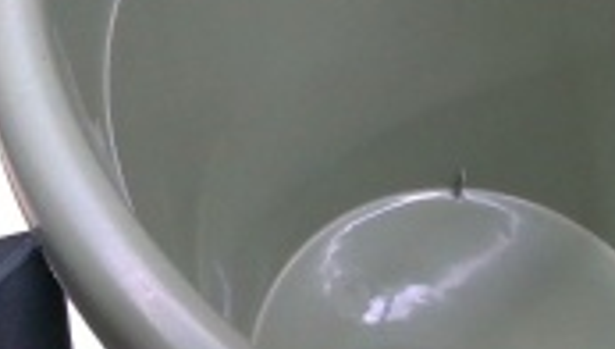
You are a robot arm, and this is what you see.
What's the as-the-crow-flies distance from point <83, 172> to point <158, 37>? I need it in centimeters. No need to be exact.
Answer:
About 8 centimeters.
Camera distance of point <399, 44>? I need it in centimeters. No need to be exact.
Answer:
About 21 centimeters.
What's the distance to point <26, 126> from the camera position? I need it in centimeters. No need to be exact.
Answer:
About 9 centimeters.
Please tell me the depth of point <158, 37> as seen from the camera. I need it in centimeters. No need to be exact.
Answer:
About 16 centimeters.
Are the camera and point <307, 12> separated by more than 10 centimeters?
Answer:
Yep.
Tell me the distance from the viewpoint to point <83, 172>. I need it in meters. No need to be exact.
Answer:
About 0.09 meters.
